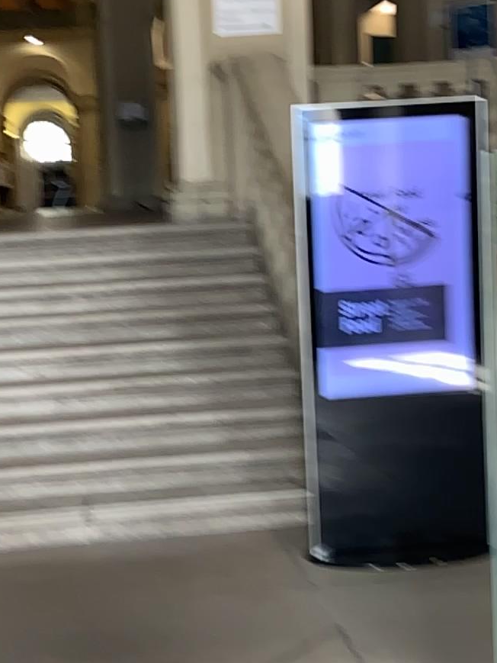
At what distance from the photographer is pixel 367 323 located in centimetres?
498

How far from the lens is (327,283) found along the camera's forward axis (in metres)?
4.96

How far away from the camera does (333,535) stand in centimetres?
492

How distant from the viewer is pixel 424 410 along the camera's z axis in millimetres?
4921

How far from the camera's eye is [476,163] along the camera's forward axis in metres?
4.94

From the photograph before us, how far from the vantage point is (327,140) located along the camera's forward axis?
4.92 meters

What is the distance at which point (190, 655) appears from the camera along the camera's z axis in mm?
4011

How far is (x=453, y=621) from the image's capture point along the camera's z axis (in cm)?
421
